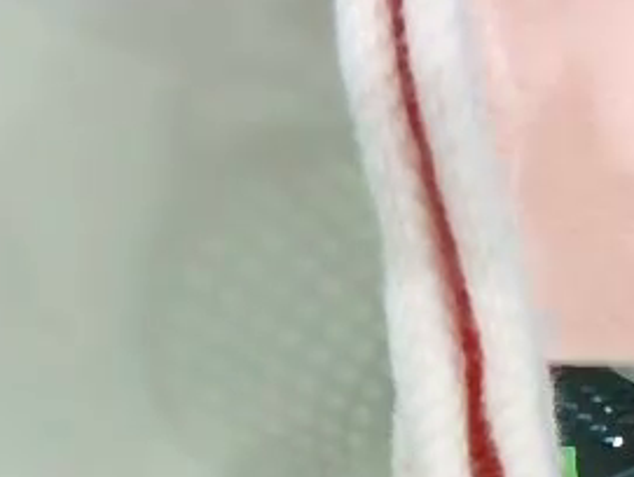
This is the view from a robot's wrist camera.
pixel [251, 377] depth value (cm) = 57.1
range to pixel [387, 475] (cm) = 60.2
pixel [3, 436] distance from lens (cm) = 56.0
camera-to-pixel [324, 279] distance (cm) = 56.2
